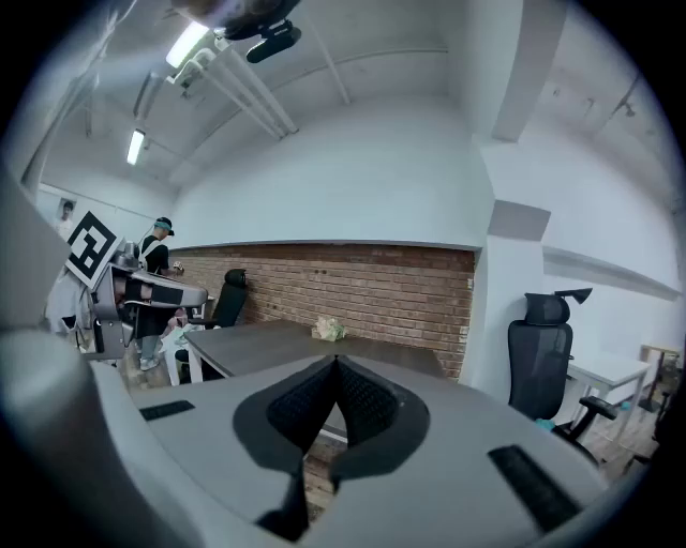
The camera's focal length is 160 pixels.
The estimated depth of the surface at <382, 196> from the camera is 101 centimeters.
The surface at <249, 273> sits 152 centimeters from the camera.
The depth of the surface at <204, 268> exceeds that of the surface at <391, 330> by 90 centimeters.
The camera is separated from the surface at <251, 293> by 147 centimeters.
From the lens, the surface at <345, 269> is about 117 centimeters away.
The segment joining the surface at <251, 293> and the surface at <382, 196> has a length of 145 centimeters.
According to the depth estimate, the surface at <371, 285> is 109 centimeters from the camera.
